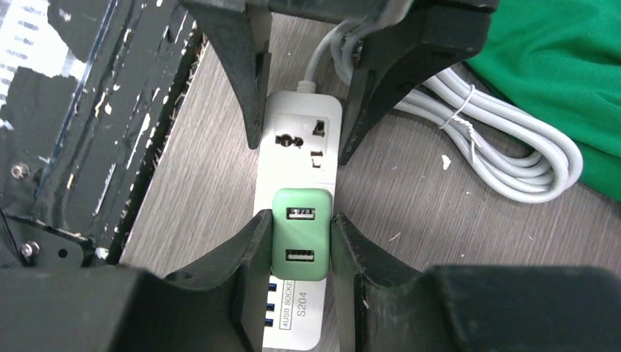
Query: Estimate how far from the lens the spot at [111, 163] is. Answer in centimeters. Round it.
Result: It's about 22 cm away.
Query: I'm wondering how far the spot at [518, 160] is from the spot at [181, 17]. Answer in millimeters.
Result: Roughly 256 mm in a straight line.
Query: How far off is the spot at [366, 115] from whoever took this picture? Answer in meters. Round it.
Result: Roughly 0.16 m.
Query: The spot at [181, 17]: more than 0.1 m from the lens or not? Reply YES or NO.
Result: YES
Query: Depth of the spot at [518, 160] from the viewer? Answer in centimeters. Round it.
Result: Estimated at 21 cm.
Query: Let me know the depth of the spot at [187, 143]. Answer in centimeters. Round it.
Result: 22 cm, roughly.
